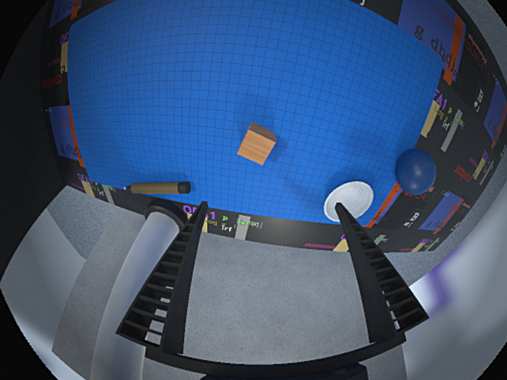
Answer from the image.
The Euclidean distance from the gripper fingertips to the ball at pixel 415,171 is 194 mm.
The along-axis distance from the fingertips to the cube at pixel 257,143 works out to 86 mm.
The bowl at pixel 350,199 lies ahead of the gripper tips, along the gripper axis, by 104 mm.
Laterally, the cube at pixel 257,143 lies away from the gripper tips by 12 mm left.
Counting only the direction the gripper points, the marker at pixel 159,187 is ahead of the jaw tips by 106 mm.
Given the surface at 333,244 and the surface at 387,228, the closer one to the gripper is the surface at 333,244.
